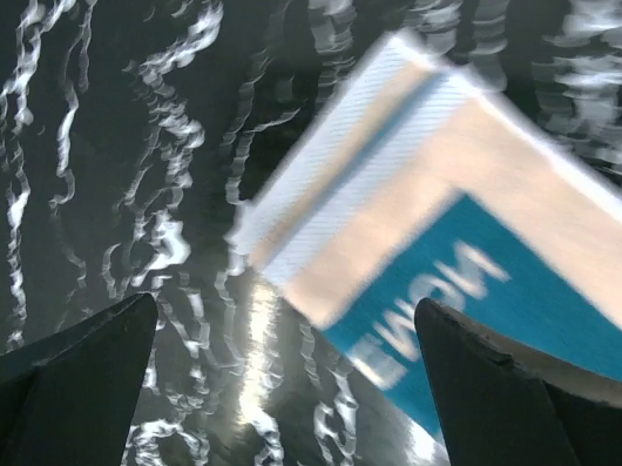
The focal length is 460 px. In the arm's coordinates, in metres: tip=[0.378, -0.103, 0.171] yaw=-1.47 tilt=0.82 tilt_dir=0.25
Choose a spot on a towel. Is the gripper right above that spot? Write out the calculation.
Towel: pixel (421, 189)
Going straight down, the gripper lands at: (321, 273)
Offset right in the image ≈ 0.058 m
Offset up in the image ≈ 0.051 m
Image right, in the arm's axes = (cos(yaw), sin(yaw)) = (cos(-1.47), sin(-1.47)) = (0.101, -0.995)
Image up, in the arm's axes = (-sin(yaw), cos(yaw)) = (0.995, 0.101)
Move = offset right * image right + offset up * image up = 0.058 * (0.101, -0.995) + 0.051 * (0.995, 0.101) = (0.057, -0.053) m
Goal = tip + move = (0.378, -0.103) + (0.057, -0.053) = (0.435, -0.156) m
Length of the move = sqrt(0.057^2 + (-0.053)^2) = 0.078 m
Lined up (within 0.02 m)? 0.078 >= 0.02, so no
